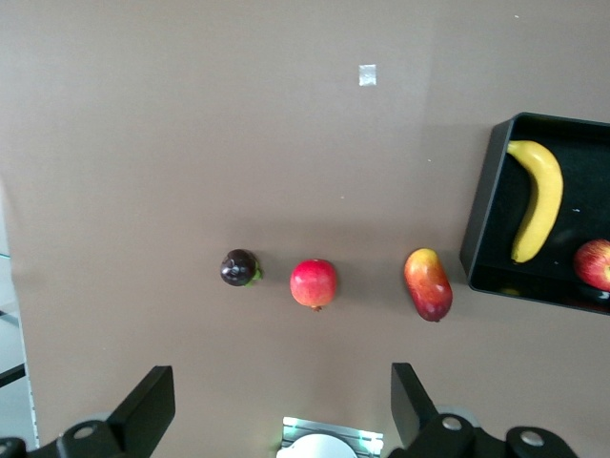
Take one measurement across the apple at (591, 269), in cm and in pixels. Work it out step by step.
True span ≈ 6.7 cm
Opposite edges: (591, 240), (591, 286)
Span in pixels = 286 − 240 = 46 px
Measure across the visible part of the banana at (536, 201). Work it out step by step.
True span ≈ 16.3 cm
Opposite edges: (534, 141), (538, 252)
Span in pixels = √((538 − 534)² + (252 − 141)²) = 111 px
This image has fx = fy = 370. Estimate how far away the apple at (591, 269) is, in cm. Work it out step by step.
Depth = focal length × true span ÷ span in pixels = 370 × 6.7 ÷ 46 = 53.9 cm
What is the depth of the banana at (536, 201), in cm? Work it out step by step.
Depth = focal length × true span ÷ span in pixels = 370 × 16.3 ÷ 111 = 54.3 cm
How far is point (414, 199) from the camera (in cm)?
59.3
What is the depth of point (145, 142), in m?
0.637
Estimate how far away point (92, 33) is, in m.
0.605
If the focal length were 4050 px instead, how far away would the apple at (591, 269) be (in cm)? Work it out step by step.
Depth = focal length × true span ÷ span in pixels = 4050 × 6.7 ÷ 46 = 589.9 cm
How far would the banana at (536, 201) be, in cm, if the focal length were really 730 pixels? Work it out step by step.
Depth = focal length × true span ÷ span in pixels = 730 × 16.3 ÷ 111 = 107.2 cm
